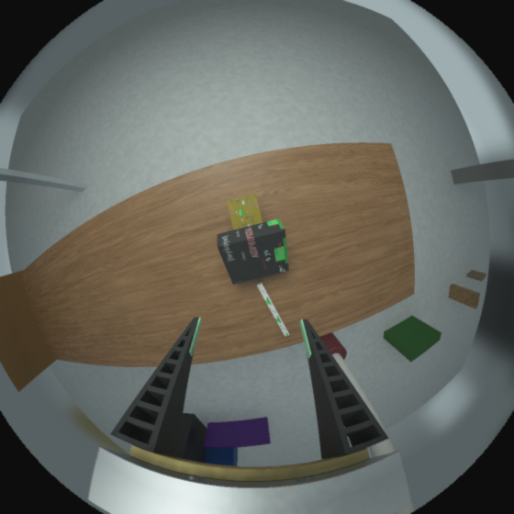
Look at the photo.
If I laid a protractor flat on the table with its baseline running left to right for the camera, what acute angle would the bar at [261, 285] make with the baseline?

63 degrees

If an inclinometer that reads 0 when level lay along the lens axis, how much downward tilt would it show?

81 degrees

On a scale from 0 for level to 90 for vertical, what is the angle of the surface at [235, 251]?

33 degrees

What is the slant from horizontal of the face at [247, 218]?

0 degrees

